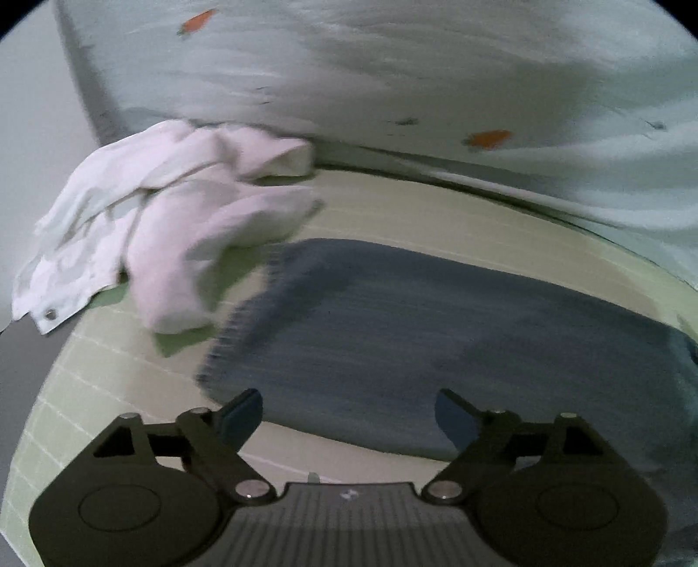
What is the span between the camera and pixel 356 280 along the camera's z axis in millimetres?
334

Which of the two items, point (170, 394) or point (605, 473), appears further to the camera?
point (170, 394)

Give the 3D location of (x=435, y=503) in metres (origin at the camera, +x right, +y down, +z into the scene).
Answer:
(0.018, 0.038, 0.057)

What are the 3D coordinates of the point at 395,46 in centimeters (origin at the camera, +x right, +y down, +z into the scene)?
(5.9, -33.1, 29.8)

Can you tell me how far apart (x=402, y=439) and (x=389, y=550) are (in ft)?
0.68

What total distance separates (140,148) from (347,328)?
36.5cm

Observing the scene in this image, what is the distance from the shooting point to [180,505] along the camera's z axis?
0.164ft

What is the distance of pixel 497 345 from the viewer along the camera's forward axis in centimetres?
29.6

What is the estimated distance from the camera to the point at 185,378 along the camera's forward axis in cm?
27.3

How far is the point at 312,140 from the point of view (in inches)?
17.96

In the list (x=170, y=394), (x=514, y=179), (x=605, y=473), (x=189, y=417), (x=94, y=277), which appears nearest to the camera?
(x=605, y=473)

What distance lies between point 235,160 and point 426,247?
300mm

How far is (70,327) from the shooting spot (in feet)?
0.99

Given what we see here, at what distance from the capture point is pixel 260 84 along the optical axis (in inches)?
15.01

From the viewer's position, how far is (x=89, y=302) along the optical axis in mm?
324

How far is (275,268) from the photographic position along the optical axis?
0.34m

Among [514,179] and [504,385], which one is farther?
[514,179]

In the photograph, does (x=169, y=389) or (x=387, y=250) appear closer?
(x=169, y=389)

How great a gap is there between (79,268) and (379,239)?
1.284ft

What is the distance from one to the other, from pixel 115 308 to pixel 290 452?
0.894 feet

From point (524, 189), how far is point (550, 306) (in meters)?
0.21

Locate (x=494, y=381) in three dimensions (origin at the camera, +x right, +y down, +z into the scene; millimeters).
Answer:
(135, 61, 274)

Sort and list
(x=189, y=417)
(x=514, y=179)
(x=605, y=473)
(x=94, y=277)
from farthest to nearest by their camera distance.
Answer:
(x=514, y=179) → (x=94, y=277) → (x=189, y=417) → (x=605, y=473)
